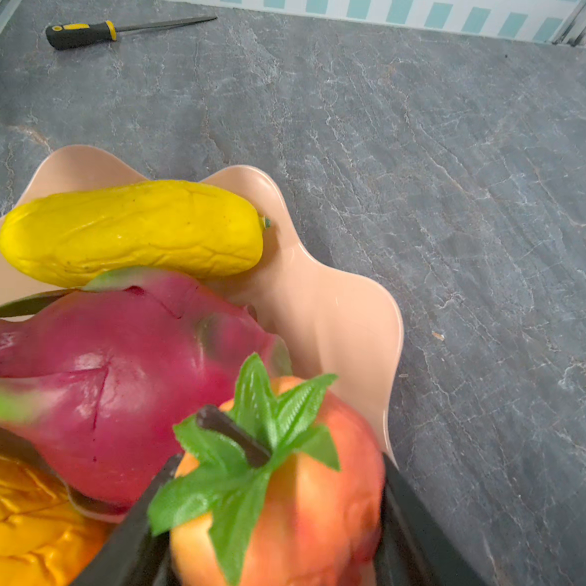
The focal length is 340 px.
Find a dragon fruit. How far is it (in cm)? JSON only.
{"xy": [128, 351], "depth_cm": 10.9}
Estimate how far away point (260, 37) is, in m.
0.375
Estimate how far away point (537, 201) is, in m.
0.301
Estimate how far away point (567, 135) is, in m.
0.354
